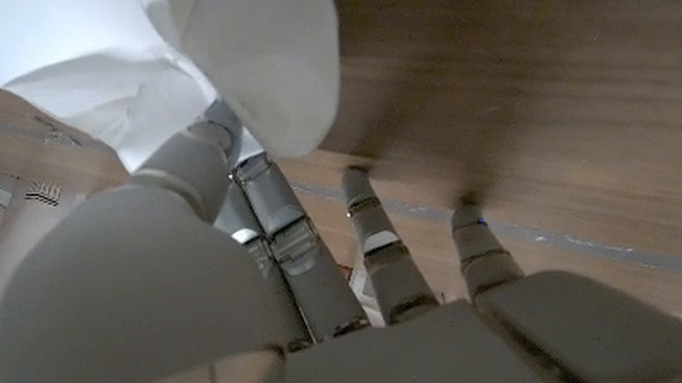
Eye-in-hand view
I'm trying to figure out how much farther back point (433,133) is than point (476,81). Any idea? No need to be exact. Say it as you would aloud. -> Twenty-nine millimetres.
Less than 80 millimetres between the lens and point (497,215)? Yes or no? -> No.
please estimate depth for point (641,164)
No need to be exact. Say it as you would aloud. -> One hundred thirty-three millimetres.
Is point (507,200) at less than 120 millimetres from the camera? Yes or no? -> No.
Tell me how far into the scene point (341,2) sits, measured from the camera. No need to be exact. Say it as you would aloud. -> One hundred millimetres.
Along the viewing direction, how far away is point (480,78)? No need to be exact. Say it as you would aloud. -> One hundred fourteen millimetres.
How far off is point (497,215) from point (641,164)? No need to be exact. Say it as you would aloud. -> Seventy-two millimetres.
